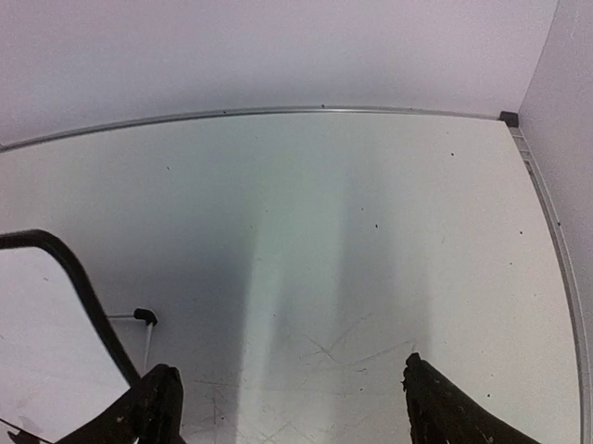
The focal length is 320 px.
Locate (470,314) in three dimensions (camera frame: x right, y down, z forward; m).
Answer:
(0.161, 0.082, 0.246)

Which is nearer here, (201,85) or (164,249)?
(164,249)

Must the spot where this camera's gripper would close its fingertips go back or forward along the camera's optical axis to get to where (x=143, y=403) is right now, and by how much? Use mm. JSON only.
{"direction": "back", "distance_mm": 25}

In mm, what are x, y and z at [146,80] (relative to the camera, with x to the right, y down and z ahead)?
(-227, -229, 439)

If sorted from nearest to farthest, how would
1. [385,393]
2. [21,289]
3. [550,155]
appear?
1. [21,289]
2. [385,393]
3. [550,155]

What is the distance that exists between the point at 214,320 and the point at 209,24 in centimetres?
36.1

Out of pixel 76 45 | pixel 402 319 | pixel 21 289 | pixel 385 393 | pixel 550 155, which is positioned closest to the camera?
pixel 21 289

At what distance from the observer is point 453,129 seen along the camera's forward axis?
37.1 centimetres

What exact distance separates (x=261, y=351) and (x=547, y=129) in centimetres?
43.3

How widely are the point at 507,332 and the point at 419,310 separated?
0.293ft

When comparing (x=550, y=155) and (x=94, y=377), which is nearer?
(x=94, y=377)

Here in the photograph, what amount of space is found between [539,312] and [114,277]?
0.442 metres

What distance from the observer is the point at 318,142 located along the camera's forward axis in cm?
38.5

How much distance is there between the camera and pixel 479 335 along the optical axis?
0.234 m

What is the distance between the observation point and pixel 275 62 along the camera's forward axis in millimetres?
397

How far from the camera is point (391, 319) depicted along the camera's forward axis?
0.257 meters

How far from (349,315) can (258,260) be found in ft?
0.335

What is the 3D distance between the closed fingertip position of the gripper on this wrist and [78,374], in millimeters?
118

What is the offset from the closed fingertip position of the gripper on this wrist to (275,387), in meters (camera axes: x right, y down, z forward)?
(-0.014, 0.083, 0.144)

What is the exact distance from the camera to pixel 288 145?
1.272 ft

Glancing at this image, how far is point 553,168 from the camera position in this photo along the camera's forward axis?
0.301 meters

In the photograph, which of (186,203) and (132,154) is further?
(132,154)

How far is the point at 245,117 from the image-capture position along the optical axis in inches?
17.05

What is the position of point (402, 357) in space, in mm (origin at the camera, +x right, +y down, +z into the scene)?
(93, 111, 237)

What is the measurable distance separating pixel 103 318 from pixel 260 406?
0.571 feet

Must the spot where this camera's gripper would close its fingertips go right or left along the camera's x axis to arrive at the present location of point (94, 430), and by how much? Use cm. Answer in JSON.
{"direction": "left", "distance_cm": 4.8}

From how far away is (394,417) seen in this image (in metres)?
0.211
